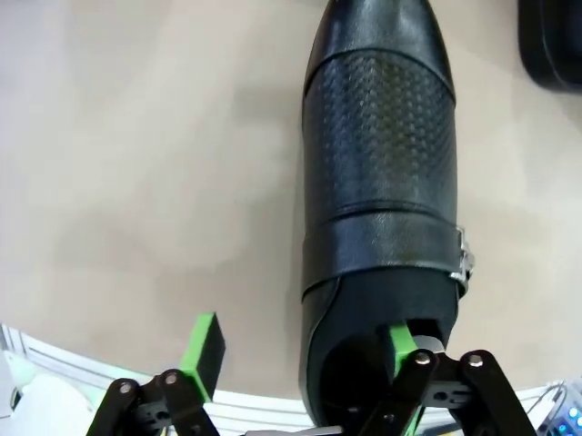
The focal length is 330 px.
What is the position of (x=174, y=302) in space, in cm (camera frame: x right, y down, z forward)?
(-8.3, 5.4, 21.2)

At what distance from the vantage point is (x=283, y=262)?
20.8 centimetres

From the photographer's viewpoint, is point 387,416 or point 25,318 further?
point 25,318

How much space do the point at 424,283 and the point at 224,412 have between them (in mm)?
430

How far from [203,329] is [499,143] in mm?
212

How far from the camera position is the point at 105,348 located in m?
0.221

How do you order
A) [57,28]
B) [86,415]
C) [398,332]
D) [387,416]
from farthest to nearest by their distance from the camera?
[86,415] > [57,28] > [398,332] > [387,416]

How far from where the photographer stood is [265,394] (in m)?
0.240

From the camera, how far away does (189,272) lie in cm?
20.6

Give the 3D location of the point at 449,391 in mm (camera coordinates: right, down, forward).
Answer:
(48, 53, 87)

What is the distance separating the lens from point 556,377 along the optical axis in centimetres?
27.3

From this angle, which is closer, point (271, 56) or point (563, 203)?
point (271, 56)

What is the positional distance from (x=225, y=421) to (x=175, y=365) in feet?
0.905

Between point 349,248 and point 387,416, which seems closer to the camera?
point 387,416

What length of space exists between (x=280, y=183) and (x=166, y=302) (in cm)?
11.3

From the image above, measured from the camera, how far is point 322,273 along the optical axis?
0.124 meters

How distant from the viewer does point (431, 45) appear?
139mm

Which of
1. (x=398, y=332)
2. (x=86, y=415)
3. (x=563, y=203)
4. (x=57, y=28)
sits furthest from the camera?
(x=86, y=415)

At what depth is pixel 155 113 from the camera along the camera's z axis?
6.94 inches

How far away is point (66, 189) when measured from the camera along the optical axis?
185 mm

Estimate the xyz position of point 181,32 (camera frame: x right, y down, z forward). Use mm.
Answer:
(-67, -112, 163)

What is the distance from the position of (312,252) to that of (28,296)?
0.245 metres

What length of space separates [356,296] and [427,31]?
0.438ft
